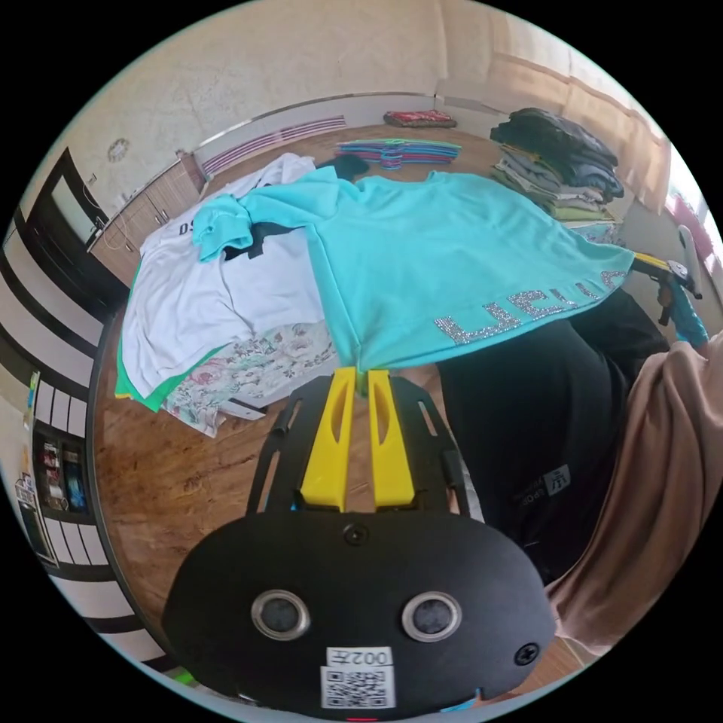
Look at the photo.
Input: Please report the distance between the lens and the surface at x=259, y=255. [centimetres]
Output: 34.3 cm
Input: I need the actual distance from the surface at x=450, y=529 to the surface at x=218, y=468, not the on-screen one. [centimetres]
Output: 132.3 cm
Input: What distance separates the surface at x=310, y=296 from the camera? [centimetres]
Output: 38.3 cm
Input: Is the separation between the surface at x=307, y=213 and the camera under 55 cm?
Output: yes
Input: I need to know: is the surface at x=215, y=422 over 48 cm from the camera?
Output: yes
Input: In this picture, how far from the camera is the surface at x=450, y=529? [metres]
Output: 0.045 m
